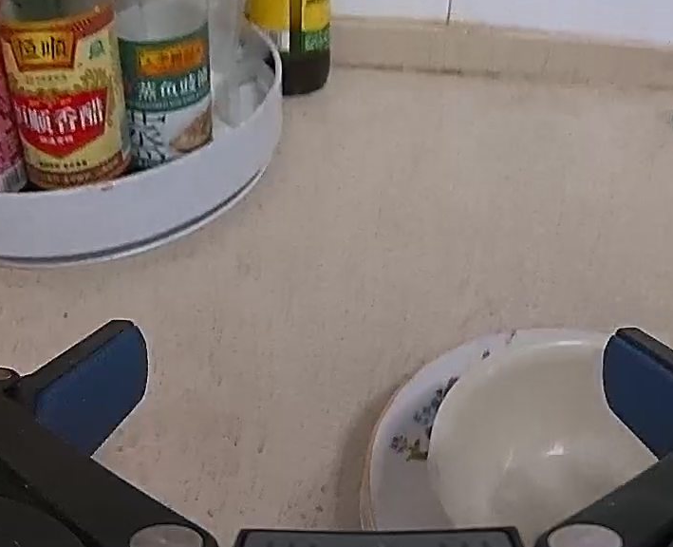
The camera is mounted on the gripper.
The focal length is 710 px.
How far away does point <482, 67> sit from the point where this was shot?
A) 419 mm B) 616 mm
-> B)
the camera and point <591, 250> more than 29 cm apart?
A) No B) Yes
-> B)
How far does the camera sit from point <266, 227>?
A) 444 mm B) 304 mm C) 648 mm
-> A)
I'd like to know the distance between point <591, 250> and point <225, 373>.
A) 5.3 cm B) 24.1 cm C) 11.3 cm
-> B)
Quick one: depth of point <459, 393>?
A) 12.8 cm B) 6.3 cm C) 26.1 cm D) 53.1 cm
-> C)
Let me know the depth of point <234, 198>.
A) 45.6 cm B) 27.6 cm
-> A)
